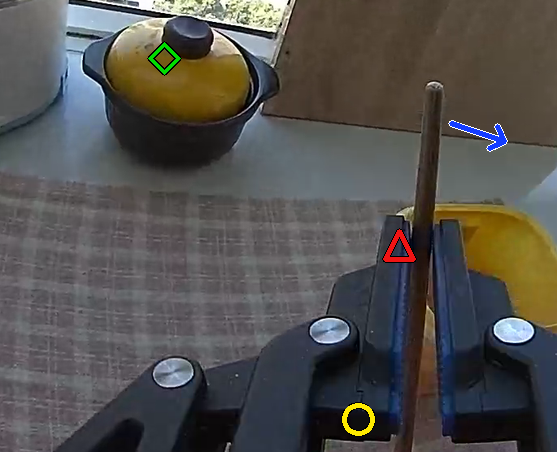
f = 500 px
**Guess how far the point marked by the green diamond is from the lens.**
The point marked by the green diamond sits about 0.437 metres away.

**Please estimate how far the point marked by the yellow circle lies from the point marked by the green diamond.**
Approximately 0.421 metres.

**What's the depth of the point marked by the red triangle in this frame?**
It's about 0.107 metres away.

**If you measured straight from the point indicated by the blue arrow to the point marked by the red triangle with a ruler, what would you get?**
Looks like 0.684 metres.

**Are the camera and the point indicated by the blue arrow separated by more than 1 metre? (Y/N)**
N

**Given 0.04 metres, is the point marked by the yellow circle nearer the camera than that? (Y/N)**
N

